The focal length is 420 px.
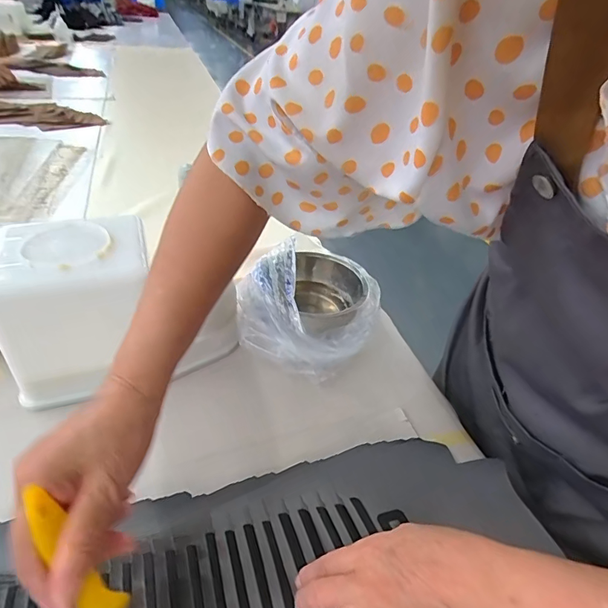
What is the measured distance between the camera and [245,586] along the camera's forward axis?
1.134 feet

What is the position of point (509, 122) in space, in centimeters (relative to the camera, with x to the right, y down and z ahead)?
(11.4, -10.1, 23.5)

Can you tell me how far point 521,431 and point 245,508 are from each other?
27.5 cm

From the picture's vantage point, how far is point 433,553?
28.4 cm

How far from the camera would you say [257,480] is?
1.362 ft

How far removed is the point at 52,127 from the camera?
1.164 meters

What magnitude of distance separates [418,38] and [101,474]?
0.310m

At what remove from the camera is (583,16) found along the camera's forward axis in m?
0.183

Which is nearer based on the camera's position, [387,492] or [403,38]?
[403,38]

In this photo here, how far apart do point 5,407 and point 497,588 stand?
47.6 cm

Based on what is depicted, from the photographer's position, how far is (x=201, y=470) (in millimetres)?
421

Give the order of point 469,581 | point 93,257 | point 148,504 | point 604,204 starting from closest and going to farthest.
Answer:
1. point 604,204
2. point 469,581
3. point 148,504
4. point 93,257

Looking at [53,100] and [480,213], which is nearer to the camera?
[480,213]

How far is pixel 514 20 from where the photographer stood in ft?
0.640

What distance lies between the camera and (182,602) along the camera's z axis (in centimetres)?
33.4

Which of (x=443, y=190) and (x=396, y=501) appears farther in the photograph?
(x=396, y=501)

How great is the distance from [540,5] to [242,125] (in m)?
0.199

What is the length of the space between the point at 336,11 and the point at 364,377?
0.386 meters

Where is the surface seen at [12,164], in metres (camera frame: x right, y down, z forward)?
(-0.630, -0.303, 0.919)

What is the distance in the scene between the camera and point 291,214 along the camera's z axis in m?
0.353

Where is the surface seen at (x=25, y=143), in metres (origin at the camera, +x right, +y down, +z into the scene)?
(-0.680, -0.391, 1.035)

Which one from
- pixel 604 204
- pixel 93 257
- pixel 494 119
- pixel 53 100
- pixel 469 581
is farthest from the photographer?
pixel 53 100

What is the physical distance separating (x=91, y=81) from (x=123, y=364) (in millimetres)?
1728
